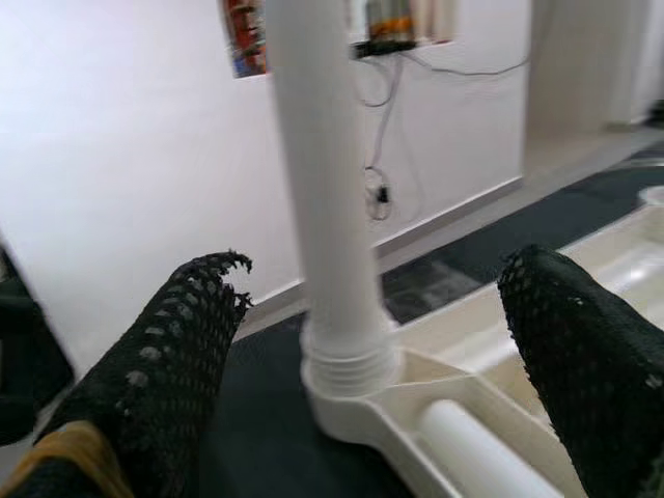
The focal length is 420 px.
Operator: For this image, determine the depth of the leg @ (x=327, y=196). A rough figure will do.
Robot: 188 millimetres
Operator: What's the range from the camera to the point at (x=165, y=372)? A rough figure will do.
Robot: 65 millimetres
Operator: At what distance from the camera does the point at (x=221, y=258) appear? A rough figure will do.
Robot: 97 millimetres
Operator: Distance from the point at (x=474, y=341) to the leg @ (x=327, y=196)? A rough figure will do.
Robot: 172 millimetres
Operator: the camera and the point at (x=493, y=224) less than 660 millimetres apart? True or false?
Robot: true
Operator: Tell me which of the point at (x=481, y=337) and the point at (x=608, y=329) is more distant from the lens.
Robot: the point at (x=481, y=337)
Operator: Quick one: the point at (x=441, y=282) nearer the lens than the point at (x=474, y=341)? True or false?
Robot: false
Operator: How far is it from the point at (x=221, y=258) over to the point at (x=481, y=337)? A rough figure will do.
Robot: 249 millimetres
